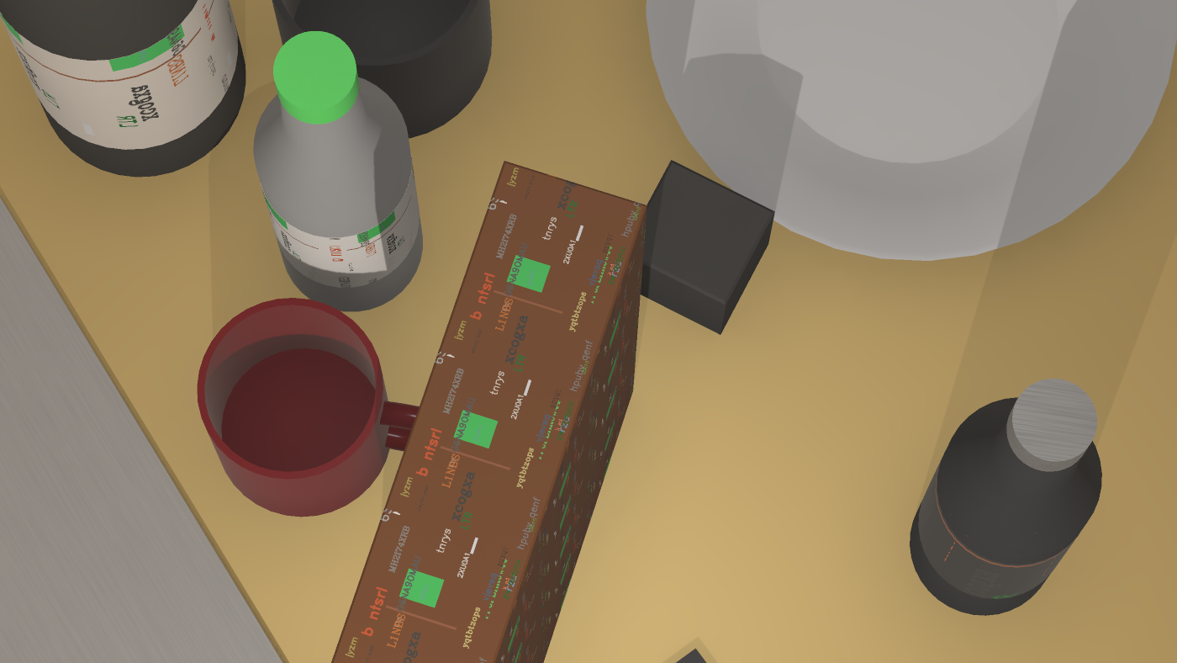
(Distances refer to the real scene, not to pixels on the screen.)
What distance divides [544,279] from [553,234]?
16mm

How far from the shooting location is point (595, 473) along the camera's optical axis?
4.688ft

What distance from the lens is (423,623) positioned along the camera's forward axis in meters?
1.204

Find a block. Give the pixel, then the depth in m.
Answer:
(701, 246), 1.472 m

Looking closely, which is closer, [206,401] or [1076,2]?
[206,401]

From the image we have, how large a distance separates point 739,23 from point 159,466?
0.842 m

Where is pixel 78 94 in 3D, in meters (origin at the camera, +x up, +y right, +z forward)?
(0.094, -0.202, 1.428)

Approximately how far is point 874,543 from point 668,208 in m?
0.164

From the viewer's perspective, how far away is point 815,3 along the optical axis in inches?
60.96

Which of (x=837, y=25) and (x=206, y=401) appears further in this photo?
(x=837, y=25)

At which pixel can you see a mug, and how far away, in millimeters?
[298,406], 1504 millimeters

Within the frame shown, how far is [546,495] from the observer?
121.5cm

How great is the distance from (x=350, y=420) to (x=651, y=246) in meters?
0.147

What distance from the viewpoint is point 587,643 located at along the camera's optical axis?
1.484 meters

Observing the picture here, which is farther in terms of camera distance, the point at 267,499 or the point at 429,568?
the point at 267,499

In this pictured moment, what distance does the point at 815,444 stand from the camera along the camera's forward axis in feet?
4.938

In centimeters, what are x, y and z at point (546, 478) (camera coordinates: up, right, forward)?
(-4.9, -1.4, 121.6)

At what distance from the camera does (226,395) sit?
149.9cm

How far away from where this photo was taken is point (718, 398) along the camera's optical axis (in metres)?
1.510
